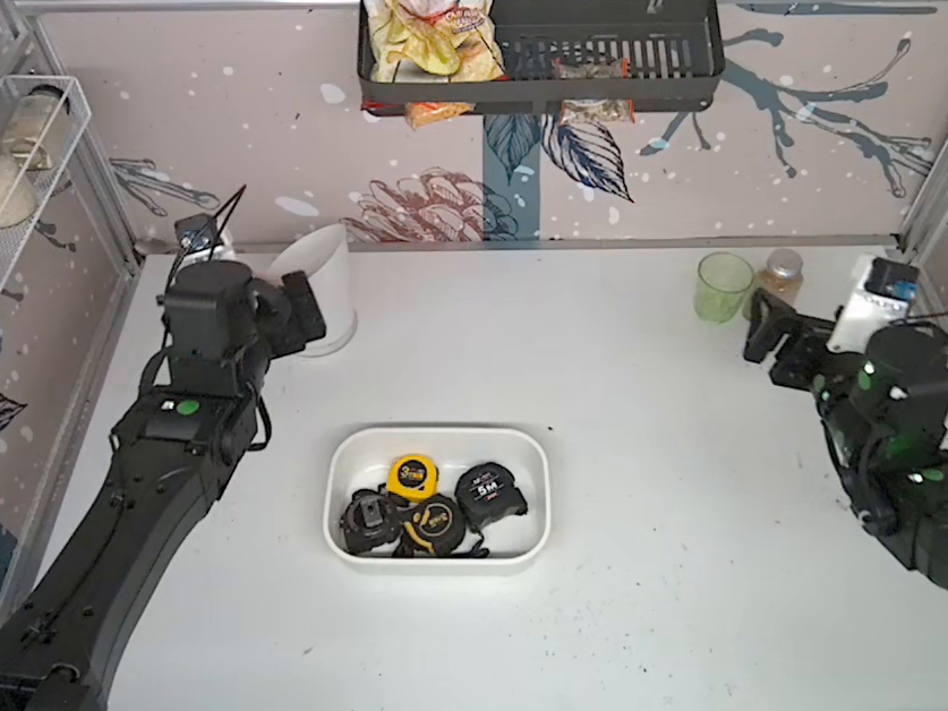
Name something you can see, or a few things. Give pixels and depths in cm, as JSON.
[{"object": "green plastic cup", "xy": [724, 279], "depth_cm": 114.0}, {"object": "white storage box", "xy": [358, 459], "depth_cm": 95.5}]
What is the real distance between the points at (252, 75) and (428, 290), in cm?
40.9
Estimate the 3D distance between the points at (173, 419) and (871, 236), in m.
1.101
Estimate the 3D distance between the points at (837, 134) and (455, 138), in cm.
54.5
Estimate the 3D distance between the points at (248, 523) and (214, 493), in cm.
38.3
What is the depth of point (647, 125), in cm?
115.9
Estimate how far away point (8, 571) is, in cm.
96.7
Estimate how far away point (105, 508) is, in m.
0.520
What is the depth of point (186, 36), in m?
1.019
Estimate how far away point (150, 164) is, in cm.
117.8
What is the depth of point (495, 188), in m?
1.228
